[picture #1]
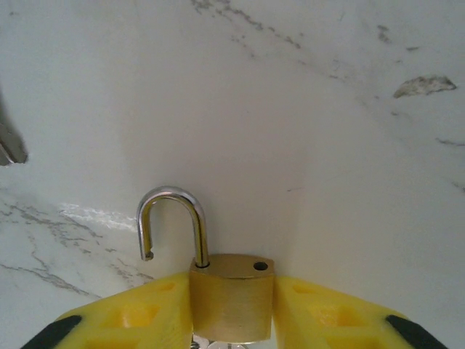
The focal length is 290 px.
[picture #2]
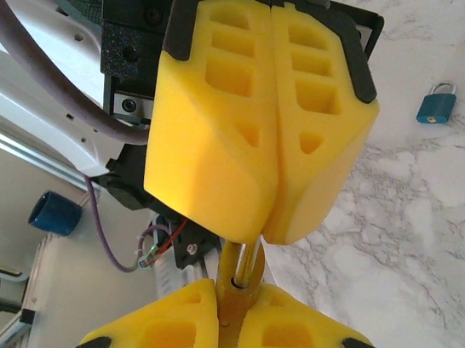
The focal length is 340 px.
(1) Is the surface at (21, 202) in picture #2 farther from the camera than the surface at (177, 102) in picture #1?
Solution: Yes
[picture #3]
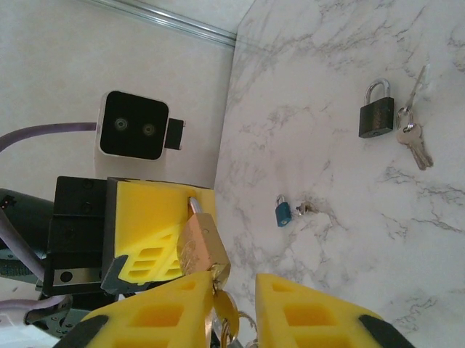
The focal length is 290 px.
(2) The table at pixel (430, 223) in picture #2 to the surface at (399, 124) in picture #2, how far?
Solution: About 106 millimetres
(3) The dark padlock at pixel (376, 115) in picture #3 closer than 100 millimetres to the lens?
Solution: No
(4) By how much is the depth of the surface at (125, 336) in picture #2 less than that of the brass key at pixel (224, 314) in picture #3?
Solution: 27 millimetres
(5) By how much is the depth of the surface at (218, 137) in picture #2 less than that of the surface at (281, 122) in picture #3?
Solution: 380 millimetres
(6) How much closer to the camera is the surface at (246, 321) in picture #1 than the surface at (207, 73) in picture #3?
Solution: 756 millimetres
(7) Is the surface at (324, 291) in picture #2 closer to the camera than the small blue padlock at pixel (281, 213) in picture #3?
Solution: Yes
